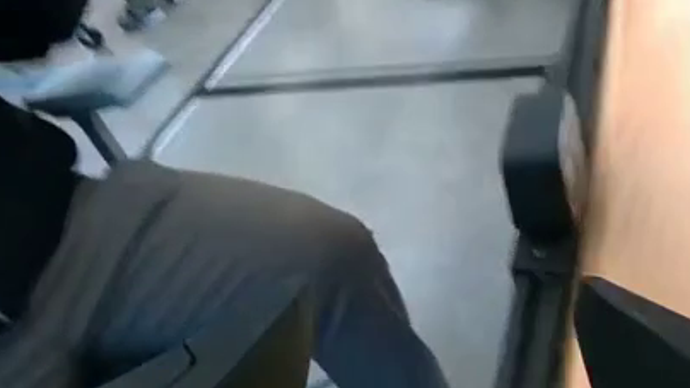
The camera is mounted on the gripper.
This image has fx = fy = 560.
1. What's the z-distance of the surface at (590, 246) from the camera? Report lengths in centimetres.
Estimated at 24.0 centimetres.
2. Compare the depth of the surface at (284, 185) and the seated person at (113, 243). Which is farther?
I think the surface at (284, 185).
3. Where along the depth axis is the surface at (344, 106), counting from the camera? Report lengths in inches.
It's 75.2 inches away.
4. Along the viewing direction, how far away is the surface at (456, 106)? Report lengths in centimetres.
The depth is 169.7 centimetres.
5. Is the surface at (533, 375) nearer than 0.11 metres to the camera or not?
no
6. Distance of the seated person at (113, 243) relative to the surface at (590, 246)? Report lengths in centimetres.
Approximately 58.0 centimetres.
